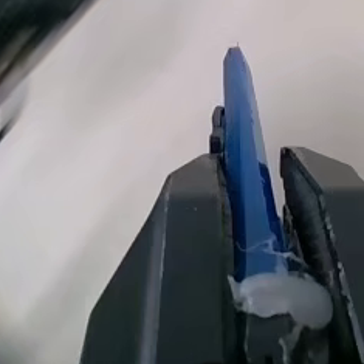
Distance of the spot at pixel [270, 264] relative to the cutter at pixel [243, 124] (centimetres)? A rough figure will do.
4
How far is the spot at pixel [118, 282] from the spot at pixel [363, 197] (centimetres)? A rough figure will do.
3
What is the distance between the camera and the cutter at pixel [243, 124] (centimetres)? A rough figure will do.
10
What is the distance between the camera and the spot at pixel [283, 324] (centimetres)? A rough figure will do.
6
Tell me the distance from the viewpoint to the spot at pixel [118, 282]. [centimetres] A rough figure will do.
7
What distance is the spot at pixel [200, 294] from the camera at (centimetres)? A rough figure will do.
6
